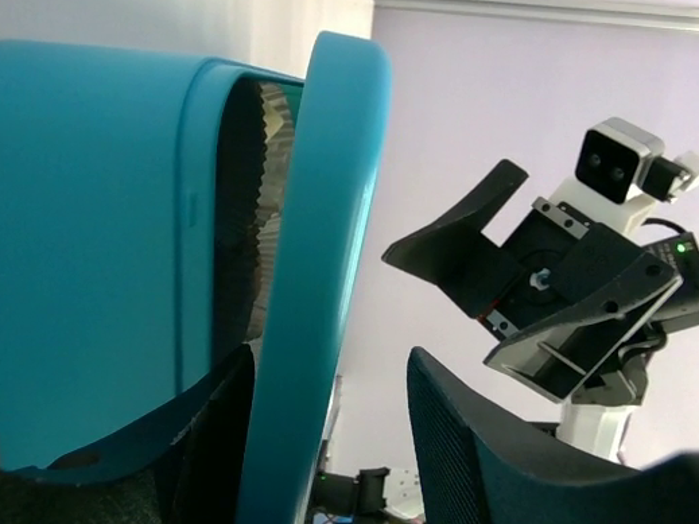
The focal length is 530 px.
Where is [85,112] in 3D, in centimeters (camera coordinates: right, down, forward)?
(-5.8, -3.3, 11.6)

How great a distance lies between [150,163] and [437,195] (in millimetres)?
908

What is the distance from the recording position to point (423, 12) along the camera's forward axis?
91.5 centimetres

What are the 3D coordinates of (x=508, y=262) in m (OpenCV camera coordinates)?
(0.110, 0.000, 0.370)

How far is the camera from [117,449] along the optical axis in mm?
73

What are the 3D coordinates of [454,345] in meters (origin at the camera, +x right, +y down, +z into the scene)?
(0.212, 0.170, 1.070)

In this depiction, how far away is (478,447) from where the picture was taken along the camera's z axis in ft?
0.24

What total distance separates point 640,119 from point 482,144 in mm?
263

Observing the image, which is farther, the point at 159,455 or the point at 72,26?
the point at 72,26

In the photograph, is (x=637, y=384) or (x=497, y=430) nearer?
(x=497, y=430)

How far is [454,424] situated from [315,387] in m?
0.02

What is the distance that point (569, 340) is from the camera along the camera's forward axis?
31.0cm

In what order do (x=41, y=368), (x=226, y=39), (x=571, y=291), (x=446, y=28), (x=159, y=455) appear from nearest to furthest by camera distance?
(x=159, y=455) → (x=41, y=368) → (x=226, y=39) → (x=571, y=291) → (x=446, y=28)

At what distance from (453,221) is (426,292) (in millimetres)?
706

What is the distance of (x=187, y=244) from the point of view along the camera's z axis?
0.12 m

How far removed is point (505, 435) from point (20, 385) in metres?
0.12

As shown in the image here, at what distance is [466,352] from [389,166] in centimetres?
40.2

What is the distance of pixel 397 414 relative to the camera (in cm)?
113.3

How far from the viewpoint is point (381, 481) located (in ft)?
2.59

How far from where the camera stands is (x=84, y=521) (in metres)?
0.05

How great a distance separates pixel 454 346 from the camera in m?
1.07

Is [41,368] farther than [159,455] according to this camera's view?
Yes

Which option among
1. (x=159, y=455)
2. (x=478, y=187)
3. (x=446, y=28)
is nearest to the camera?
(x=159, y=455)
